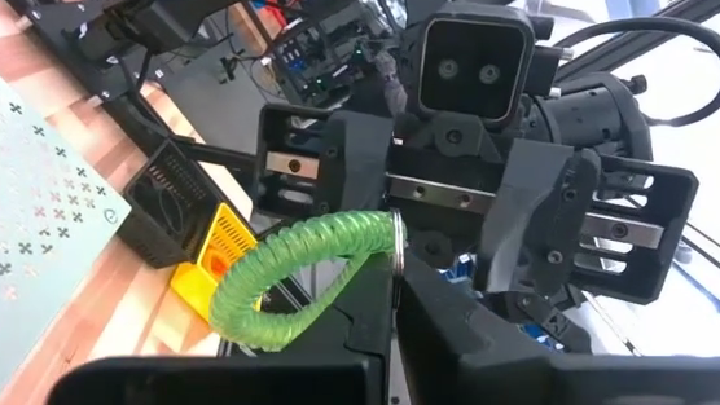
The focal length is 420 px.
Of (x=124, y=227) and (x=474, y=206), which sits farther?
(x=124, y=227)

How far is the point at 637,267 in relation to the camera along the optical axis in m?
0.177

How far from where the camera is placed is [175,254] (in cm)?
46.7

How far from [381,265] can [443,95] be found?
12.6 cm

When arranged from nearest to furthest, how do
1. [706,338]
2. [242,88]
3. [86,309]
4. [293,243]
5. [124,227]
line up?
[293,243], [86,309], [124,227], [706,338], [242,88]

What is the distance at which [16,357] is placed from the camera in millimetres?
177

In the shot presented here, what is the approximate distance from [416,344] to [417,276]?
0.015m

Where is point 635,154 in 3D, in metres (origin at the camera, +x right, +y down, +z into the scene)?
(0.151, -0.026, 0.230)

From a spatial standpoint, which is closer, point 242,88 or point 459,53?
point 459,53

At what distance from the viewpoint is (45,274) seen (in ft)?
0.678

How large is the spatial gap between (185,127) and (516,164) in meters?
0.700

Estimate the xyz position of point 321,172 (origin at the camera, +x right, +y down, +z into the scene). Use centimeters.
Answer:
(-1.7, -1.3, 18.8)

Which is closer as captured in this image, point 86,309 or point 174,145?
point 86,309

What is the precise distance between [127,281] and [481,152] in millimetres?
407

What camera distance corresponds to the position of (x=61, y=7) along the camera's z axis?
52.1cm

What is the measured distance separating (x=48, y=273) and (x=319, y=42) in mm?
2257

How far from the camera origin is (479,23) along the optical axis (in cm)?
17.9

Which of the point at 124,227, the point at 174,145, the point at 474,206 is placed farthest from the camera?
the point at 174,145

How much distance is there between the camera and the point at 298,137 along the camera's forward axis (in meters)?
0.209

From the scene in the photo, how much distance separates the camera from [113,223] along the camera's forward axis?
0.873 feet

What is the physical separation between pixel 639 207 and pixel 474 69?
0.092 m

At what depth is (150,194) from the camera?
1.713 feet

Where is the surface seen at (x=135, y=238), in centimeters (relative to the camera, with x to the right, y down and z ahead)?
(-24.7, 4.0, 45.8)
